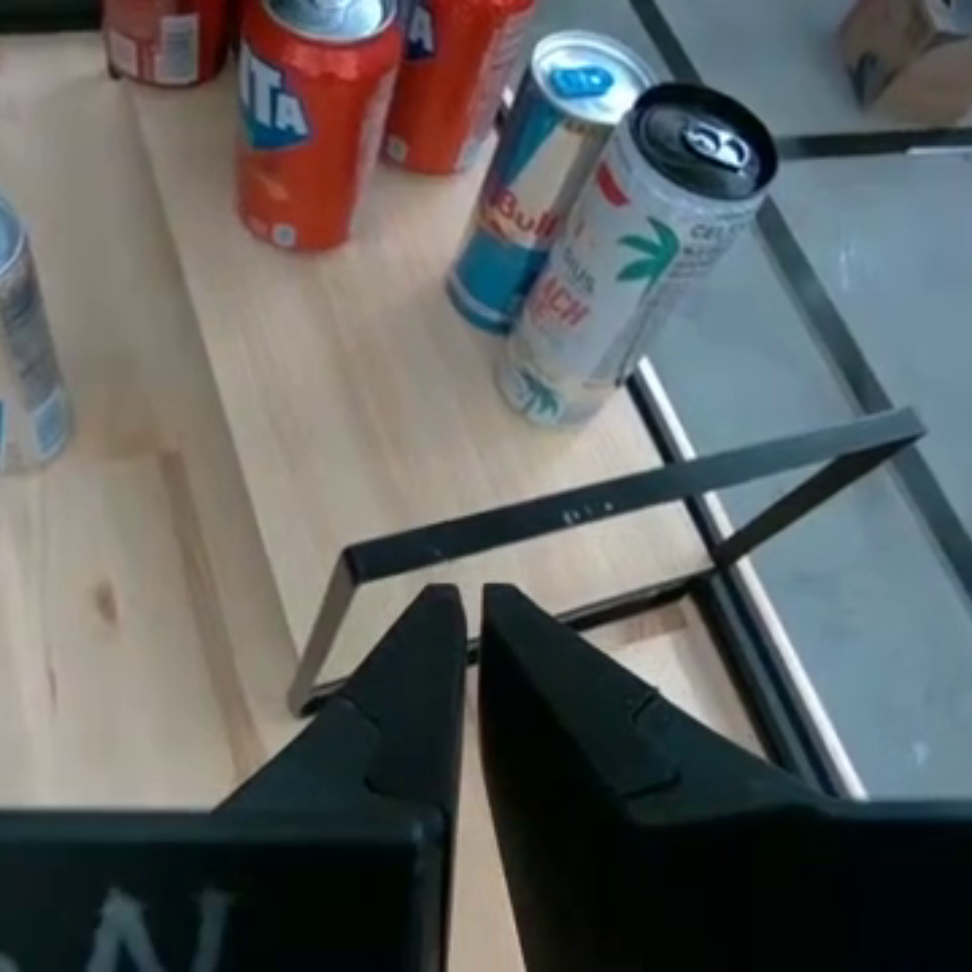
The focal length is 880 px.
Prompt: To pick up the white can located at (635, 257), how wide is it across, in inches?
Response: Roughly 2.1 in

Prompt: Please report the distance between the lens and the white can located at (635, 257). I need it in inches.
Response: Roughly 12.2 in

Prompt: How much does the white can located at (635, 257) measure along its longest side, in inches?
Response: Roughly 6.1 in

